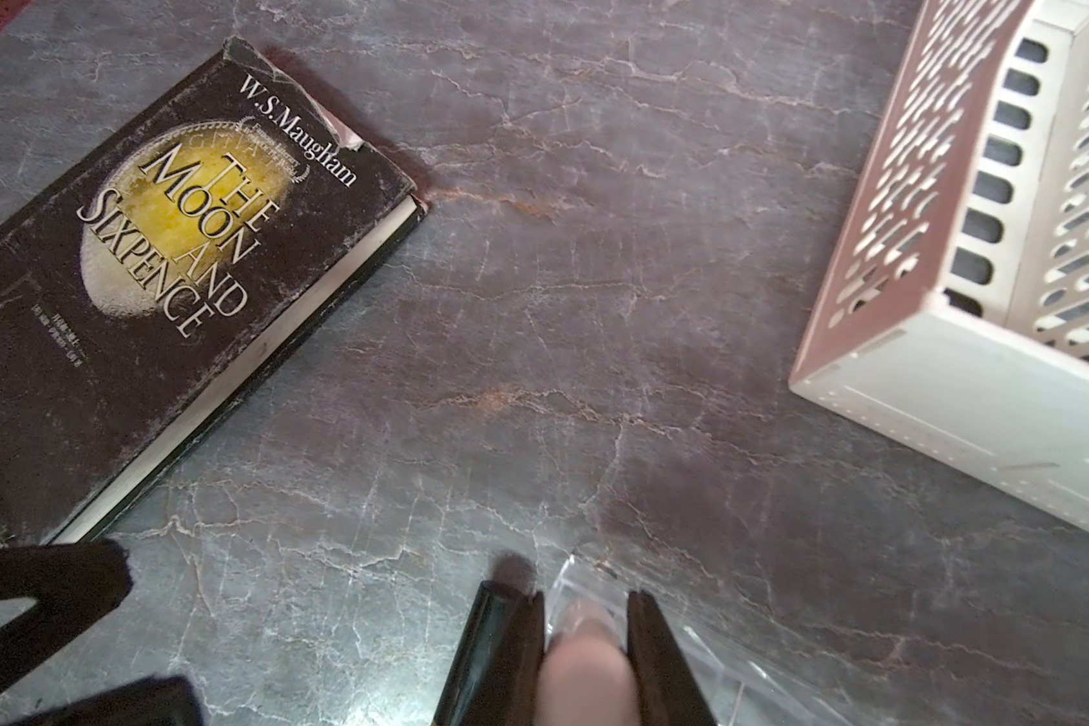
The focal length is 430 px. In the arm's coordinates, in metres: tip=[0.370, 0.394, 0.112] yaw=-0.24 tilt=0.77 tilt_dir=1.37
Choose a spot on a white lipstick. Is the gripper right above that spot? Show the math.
White lipstick: pixel (589, 691)
Spot straight below the gripper: (582, 620)
Error right in the image ≈ 0.002 m
Error up in the image ≈ -0.005 m
Image right, in the arm's axes = (cos(yaw), sin(yaw)) = (cos(-0.24), sin(-0.24)) = (0.971, -0.238)
Image up, in the arm's axes = (-sin(yaw), cos(yaw)) = (0.238, 0.971)
Move = error right × image right + error up × image up = 0.002 × (0.971, -0.238) + (-0.005) × (0.238, 0.971) = (0.001, -0.005) m
Goal = tip + move = (0.370, 0.394) + (0.001, -0.005) = (0.371, 0.389) m
Distance to move = √(0.001² + (-0.005)²) = 0.005 m
Lined up (within 0.02 m)? 0.005 < 0.02, so yes
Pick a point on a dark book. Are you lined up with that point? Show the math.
Dark book: pixel (170, 276)
Spot straight below the gripper: (582, 620)
Error right in the image ≈ -0.199 m
Error up in the image ≈ 0.121 m
Image right, in the arm's axes = (cos(yaw), sin(yaw)) = (cos(-0.24), sin(-0.24)) = (0.971, -0.238)
Image up, in the arm's axes = (-sin(yaw), cos(yaw)) = (0.238, 0.971)
Move = error right × image right + error up × image up = -0.199 × (0.971, -0.238) + 0.121 × (0.238, 0.971) = (-0.164, 0.165) m
Goal = tip + move = (0.370, 0.394) + (-0.164, 0.165) = (0.206, 0.559) m
Distance to move = √((-0.164)² + 0.165²) = 0.233 m
Lined up (within 0.02 m)? 0.233 ≥ 0.02, so no
